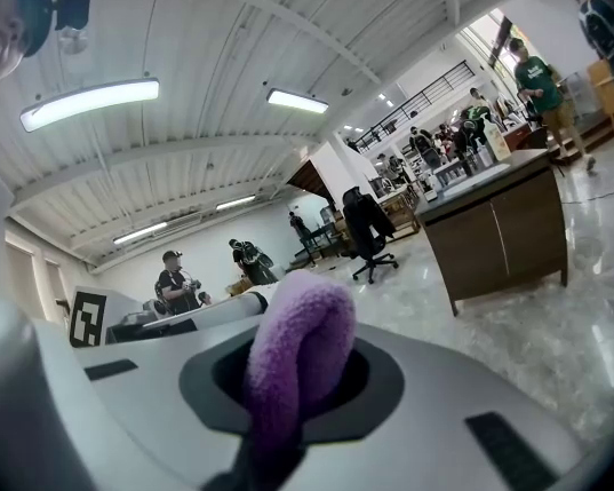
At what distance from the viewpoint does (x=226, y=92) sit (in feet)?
4.855

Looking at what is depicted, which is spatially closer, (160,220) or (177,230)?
(160,220)

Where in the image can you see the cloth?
(297, 342)

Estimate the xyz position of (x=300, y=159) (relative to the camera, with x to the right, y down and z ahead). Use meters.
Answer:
(-0.164, -2.300, 4.301)

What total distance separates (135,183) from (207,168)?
1.313 meters

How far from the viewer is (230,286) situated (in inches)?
175.07

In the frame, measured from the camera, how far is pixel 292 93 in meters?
1.718

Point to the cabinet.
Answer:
(503,228)

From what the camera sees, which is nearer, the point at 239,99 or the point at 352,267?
the point at 239,99

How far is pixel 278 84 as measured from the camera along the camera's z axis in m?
1.752

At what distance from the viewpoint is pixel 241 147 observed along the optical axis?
2554 millimetres

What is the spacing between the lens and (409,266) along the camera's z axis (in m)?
1.966

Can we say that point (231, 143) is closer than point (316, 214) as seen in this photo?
Yes

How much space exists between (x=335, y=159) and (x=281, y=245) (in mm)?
2919

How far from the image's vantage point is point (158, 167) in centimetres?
194.1

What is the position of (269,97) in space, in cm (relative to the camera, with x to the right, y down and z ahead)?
(-42.8, -175.6, 161.3)

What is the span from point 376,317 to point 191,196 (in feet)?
13.382

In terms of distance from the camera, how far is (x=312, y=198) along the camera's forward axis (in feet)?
18.340

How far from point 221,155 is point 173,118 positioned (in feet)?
4.141
